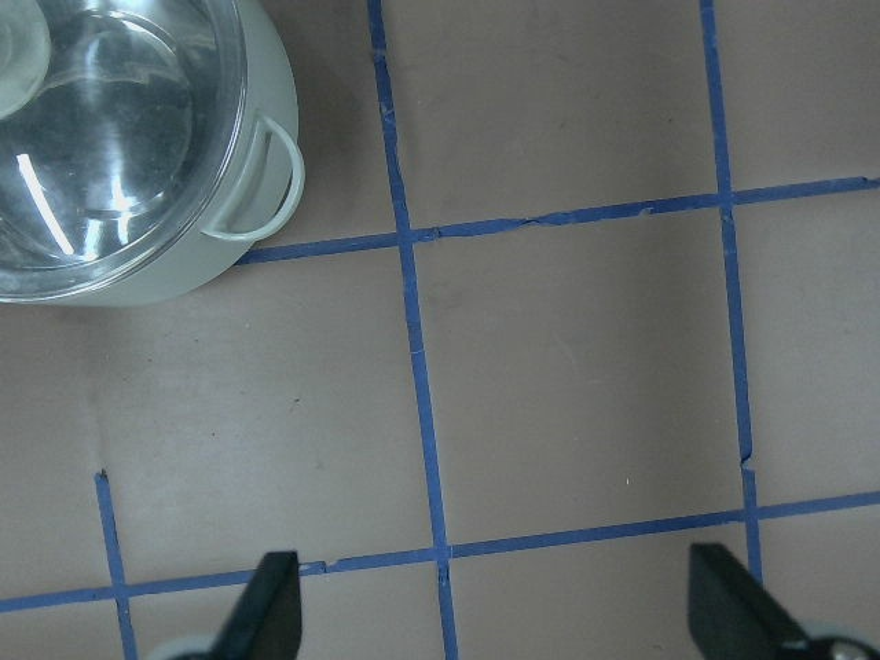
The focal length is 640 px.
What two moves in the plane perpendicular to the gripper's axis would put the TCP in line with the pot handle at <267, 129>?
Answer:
4.2 inches left, 5.9 inches up
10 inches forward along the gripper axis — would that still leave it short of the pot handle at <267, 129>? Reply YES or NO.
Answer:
NO
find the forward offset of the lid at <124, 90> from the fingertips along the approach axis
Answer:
Roughly 11.1 inches
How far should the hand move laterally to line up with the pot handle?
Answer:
4.2 inches left
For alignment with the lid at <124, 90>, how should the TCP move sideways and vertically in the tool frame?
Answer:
8.9 inches left, 7.6 inches up
